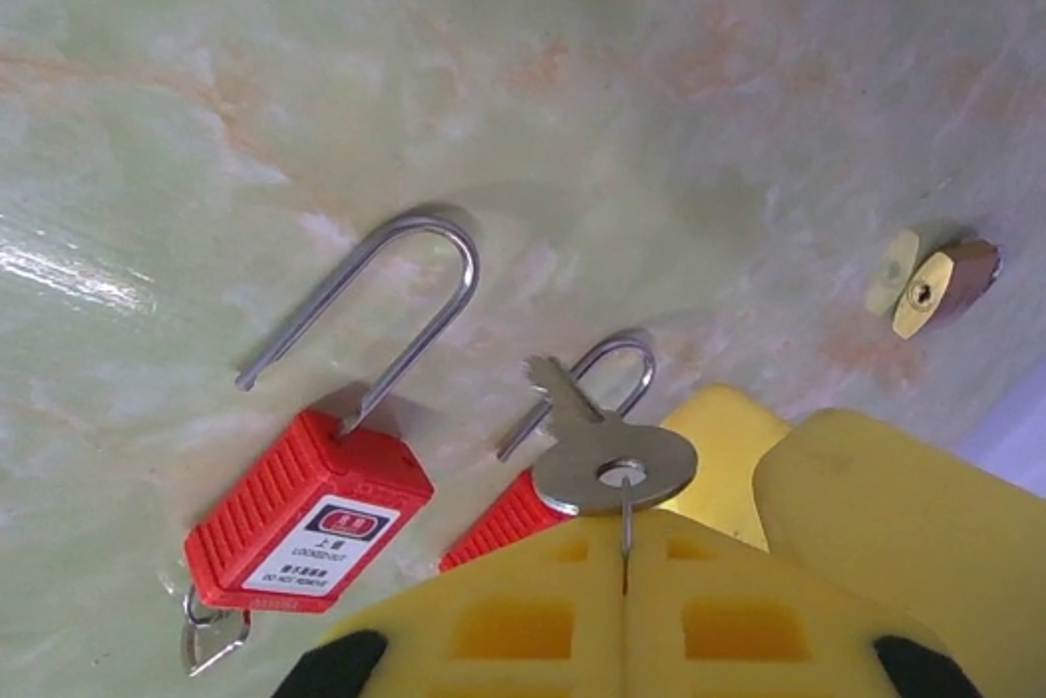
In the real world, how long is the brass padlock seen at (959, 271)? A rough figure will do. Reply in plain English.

My estimate is 61 millimeters.

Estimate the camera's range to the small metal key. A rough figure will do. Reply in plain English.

Its depth is about 95 millimeters.

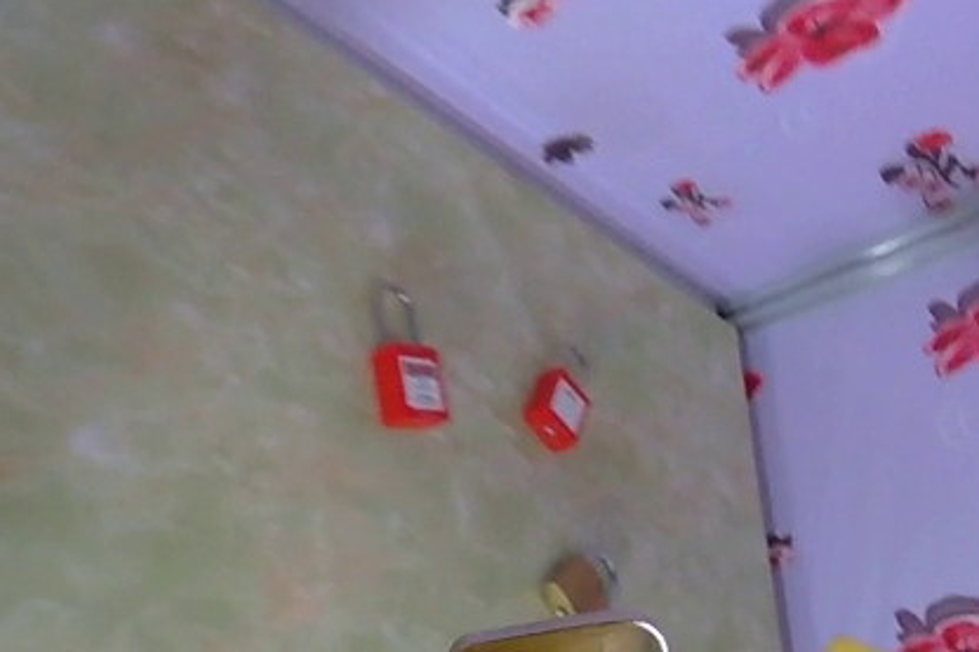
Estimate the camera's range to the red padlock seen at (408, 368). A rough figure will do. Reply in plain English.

Its depth is about 528 millimeters.

